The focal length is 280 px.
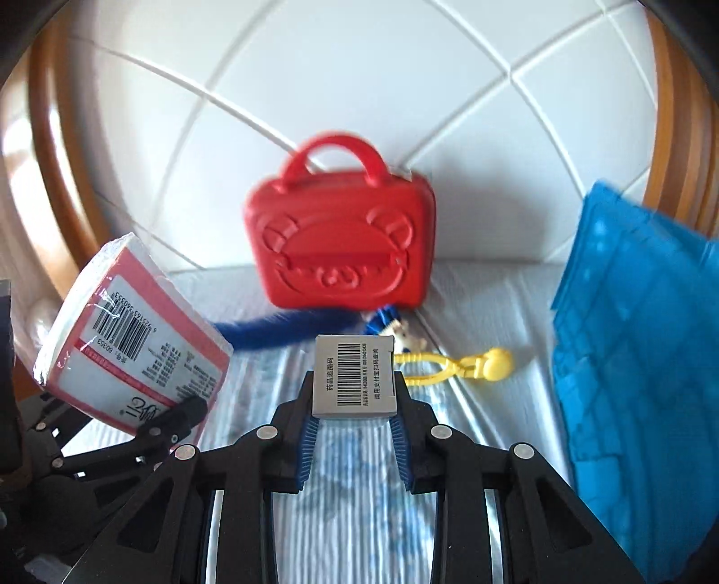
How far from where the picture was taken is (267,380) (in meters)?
0.378

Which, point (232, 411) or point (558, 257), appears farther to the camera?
point (558, 257)

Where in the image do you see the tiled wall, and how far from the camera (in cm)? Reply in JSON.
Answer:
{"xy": [360, 90], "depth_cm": 39.8}

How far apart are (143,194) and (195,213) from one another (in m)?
0.147

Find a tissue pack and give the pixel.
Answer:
(130, 333)

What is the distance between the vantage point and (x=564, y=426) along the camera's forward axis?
270 millimetres

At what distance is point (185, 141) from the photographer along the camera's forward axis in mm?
416

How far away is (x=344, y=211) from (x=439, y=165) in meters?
0.271

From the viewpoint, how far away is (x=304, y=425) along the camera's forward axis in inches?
3.28

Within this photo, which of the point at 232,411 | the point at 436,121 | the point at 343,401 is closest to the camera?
the point at 343,401

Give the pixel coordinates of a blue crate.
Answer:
[637,341]

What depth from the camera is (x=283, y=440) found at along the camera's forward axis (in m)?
0.075

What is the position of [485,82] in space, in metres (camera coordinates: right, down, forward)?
(0.250, -0.411, 0.358)

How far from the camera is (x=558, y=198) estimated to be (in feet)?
1.577

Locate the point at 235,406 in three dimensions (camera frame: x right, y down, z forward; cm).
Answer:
(-16.3, 14.5, 34.3)

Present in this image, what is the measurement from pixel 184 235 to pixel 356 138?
0.469m

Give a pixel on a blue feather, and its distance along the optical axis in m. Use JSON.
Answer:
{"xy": [278, 330], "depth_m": 0.437}

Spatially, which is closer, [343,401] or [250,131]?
[343,401]

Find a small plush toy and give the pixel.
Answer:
[395, 328]

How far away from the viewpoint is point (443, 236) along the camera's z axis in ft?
1.894

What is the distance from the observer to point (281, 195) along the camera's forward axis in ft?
1.136

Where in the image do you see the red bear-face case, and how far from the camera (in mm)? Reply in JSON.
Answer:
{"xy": [339, 245], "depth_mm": 388}

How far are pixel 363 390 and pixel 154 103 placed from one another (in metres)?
0.632
